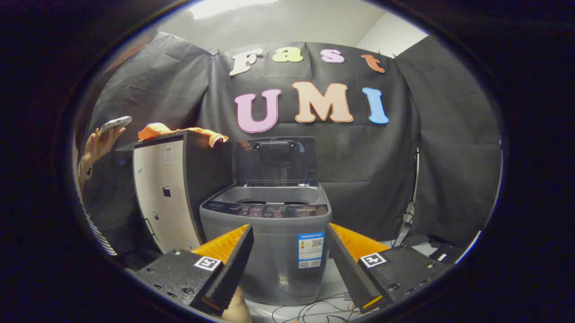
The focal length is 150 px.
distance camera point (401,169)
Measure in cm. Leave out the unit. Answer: 73.9
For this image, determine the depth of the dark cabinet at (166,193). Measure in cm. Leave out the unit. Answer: 33.6
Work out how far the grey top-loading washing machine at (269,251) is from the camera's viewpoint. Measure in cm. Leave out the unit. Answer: 30.1
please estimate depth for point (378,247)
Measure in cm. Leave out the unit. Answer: 8.4
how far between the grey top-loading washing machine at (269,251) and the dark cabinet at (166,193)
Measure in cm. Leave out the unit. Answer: 37.6
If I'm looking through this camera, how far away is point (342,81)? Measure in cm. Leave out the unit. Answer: 73.9
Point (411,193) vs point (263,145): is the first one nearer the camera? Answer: no
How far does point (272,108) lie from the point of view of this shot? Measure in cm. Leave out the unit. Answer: 77.8
